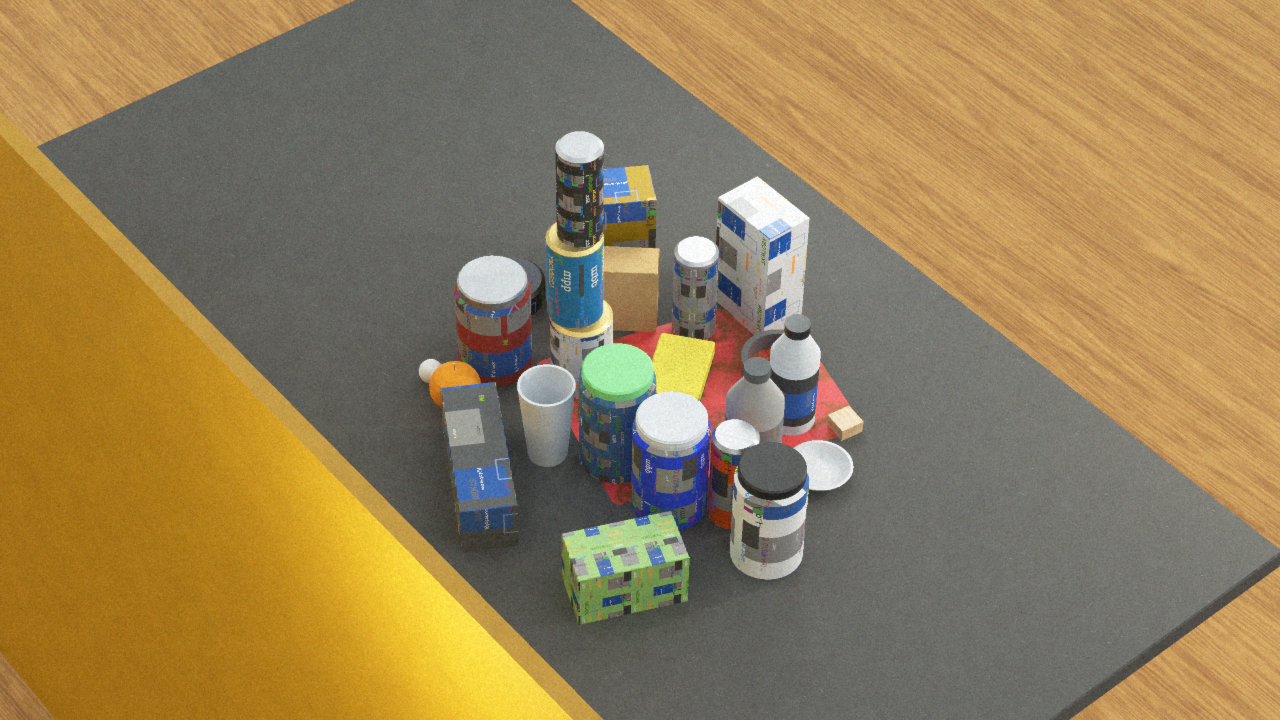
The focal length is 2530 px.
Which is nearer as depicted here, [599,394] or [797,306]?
[599,394]

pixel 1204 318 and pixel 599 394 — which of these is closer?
pixel 599 394

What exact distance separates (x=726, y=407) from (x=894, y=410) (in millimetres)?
263

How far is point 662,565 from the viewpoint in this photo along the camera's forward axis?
273.2 centimetres

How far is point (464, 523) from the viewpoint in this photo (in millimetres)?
2800

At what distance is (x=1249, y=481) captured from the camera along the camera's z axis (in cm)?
408.4

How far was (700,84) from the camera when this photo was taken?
4.779 meters

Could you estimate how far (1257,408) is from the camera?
13.778 feet

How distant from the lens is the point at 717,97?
4.752 meters

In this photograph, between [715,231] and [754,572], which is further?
[715,231]

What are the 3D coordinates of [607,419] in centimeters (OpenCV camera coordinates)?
(-3.6, 6.7, 282.8)

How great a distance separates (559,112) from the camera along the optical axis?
3.377 metres

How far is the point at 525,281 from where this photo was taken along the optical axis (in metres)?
2.942

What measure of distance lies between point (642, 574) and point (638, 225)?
1.642 ft

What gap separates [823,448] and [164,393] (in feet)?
2.567

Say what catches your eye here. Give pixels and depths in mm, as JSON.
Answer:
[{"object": "box", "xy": [760, 256], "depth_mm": 2987}, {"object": "can", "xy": [574, 282], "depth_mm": 2872}]

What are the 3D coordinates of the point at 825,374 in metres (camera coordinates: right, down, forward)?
(0.223, 0.017, 3.038)

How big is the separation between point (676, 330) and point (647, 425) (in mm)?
317
